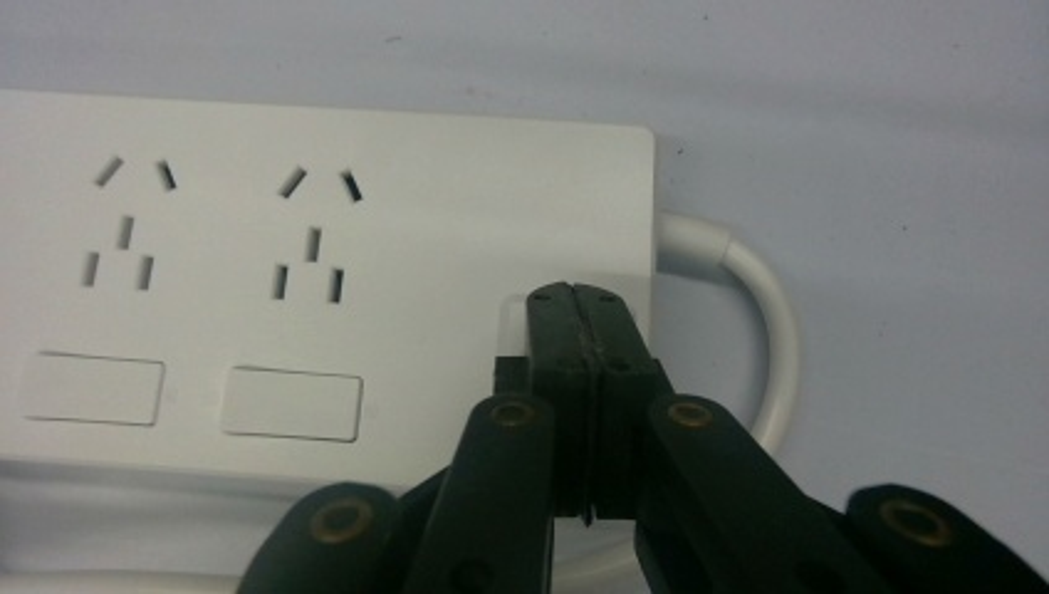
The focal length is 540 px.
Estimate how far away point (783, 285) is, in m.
0.13
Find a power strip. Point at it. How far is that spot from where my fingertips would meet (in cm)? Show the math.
Where the fingertips would meet: pixel (565, 337), depth ≈ 11.2 cm
Power strip: pixel (275, 263), depth ≈ 11.9 cm
Forward = object depth − fingertip depth = 11.9 − 11.2 = 0.7 cm
Right of the fingertips ≈ -6.4 cm
Down from the fingertips ≈ -1.6 cm
Straight-line distance = √(forward² + right² + down²) = √(0.7² + (-6.4)² + (-1.6)²) = 6.6 cm
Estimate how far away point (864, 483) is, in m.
0.13
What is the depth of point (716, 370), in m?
0.14
